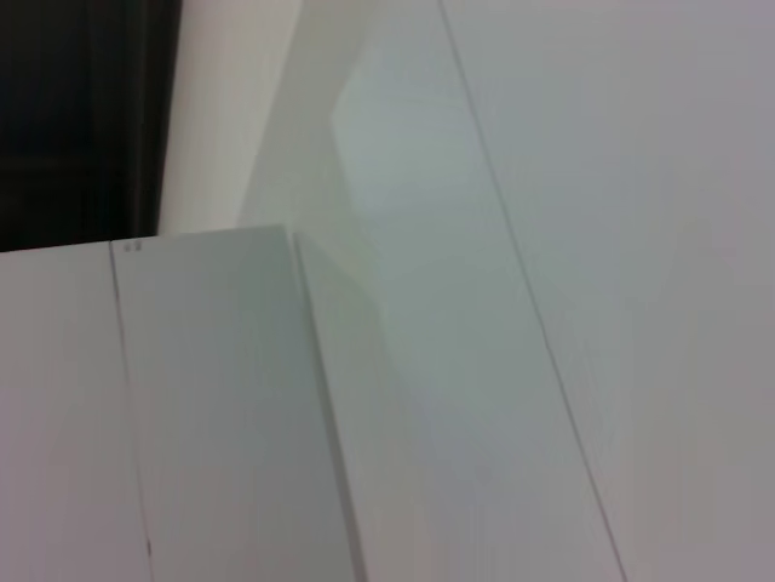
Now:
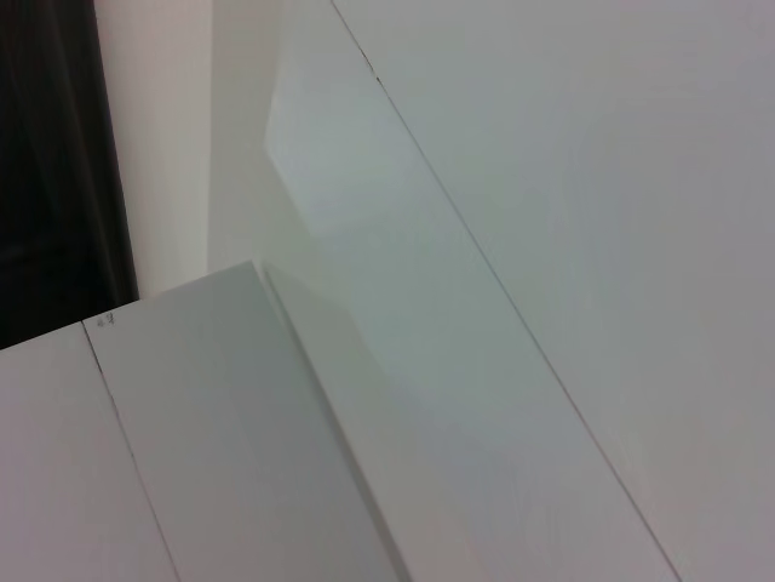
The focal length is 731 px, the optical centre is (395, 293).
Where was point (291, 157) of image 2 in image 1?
[354, 133]
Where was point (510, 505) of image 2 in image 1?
[483, 509]
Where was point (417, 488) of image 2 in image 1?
[392, 476]
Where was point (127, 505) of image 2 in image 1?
[111, 424]
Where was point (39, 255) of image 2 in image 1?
[70, 170]
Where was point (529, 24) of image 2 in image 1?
[626, 63]
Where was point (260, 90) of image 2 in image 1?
[339, 64]
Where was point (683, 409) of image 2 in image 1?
[678, 451]
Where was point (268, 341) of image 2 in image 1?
[281, 304]
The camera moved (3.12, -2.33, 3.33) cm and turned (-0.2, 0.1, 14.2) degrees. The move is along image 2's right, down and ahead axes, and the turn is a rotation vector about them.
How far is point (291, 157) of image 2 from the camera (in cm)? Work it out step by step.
In image 1: (354, 133)
Lens distortion: small
With the camera's turn undone = (354, 133) rotated by (0.2, -0.1, -14.2) degrees = (314, 145)
Shift in x = 314 − 291 = 23 px
Pixels from centre = 314 − 395 = -81 px
Depth = (focal length × move right − pixels from centre × move ahead) ÷ shift = (731 × 3.12 − (-81) × 3.33) ÷ 23 = (2280.72 − (-269.73)) ÷ 23 = 2550.45 ÷ 23 = 110.9 cm
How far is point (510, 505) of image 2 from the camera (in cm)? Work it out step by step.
In image 1: (483, 509)
Lens distortion: small
With the camera's turn undone = (483, 509) rotated by (0.2, -0.1, -14.2) degrees = (532, 478)
Shift in y = 478 − 505 = -27 px
Pixels from centre = 478 − 293 = 185 px
Depth = (focal length × move down − pixels from centre × move ahead) ÷ shift = (731 × (-2.33) − 185 × 3.33) ÷ (-27) = (-1703.23 − 616.05) ÷ (-27) = -2319.28 ÷ (-27) = 85.9 cm
